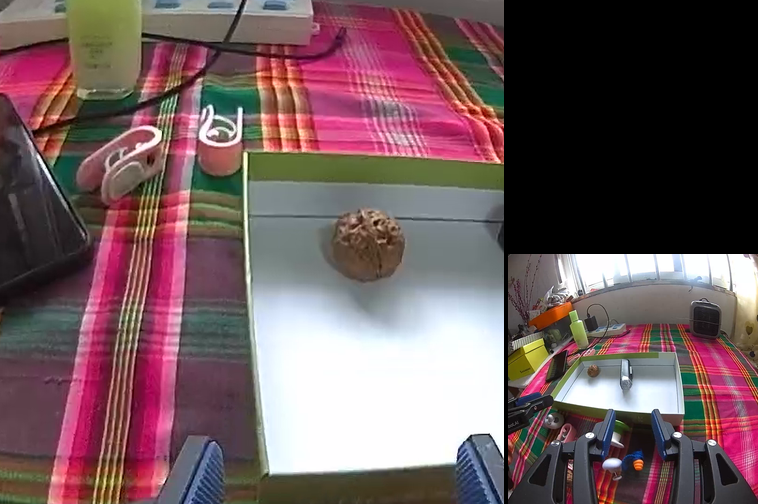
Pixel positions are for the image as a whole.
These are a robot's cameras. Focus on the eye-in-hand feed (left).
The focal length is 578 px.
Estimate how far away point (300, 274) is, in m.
0.235
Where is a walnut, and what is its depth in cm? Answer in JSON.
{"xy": [369, 247], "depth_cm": 22.3}
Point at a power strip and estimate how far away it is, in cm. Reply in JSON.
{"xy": [161, 13], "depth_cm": 37.3}
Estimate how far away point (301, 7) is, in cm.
40.0
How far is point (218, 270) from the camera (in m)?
0.231
